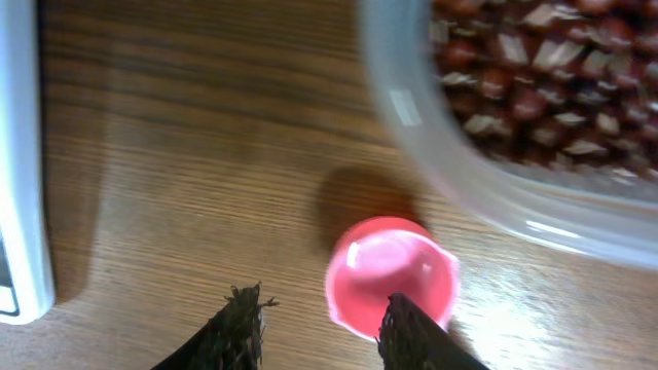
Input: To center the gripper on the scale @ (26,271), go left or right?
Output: left
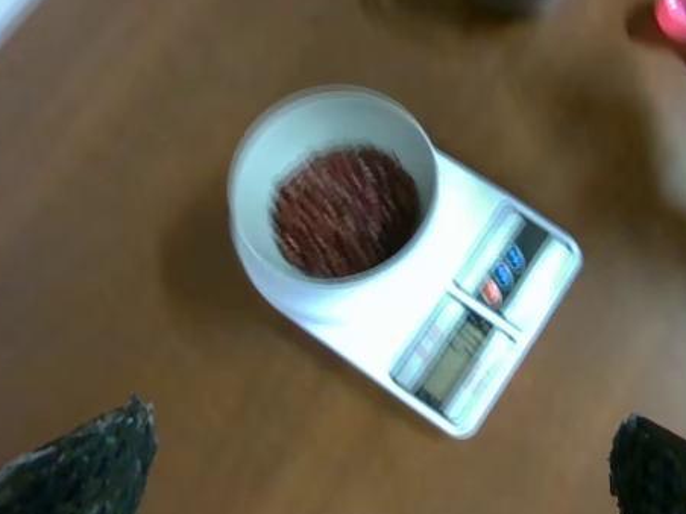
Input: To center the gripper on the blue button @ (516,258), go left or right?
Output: right
